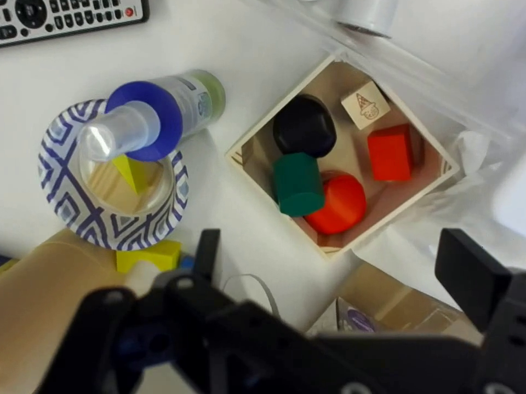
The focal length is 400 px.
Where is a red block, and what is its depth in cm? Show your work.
Position in the image: (389, 153)
Edge pixels: (388, 127), (392, 181)
Size in the image = sqrt((392 - 388)^2 + (181 - 127)^2) = 54 px
True size: about 4.7 cm
Depth = focal length * true size / size in the image = 400 * 4.7 / 54 = 34.8 cm
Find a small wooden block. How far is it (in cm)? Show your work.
Position in the image: (366, 105)
Edge pixels: (349, 116), (382, 95)
Size in the image = sqrt((382 - 349)^2 + (116 - 95)^2) = 39 px
True size: about 3.2 cm
Depth = focal length * true size / size in the image = 400 * 3.2 / 39 = 32.8 cm
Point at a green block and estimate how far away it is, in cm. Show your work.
Position in the image: (298, 184)
Edge pixels: (293, 154), (302, 216)
Size in the image = sqrt((302 - 293)^2 + (216 - 154)^2) = 63 px
True size: about 5.2 cm
Depth = focal length * true size / size in the image = 400 * 5.2 / 63 = 33.0 cm
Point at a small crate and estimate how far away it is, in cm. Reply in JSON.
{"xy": [351, 149], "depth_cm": 36.9}
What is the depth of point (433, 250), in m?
0.348
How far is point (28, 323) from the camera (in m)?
0.305
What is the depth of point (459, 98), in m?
0.347
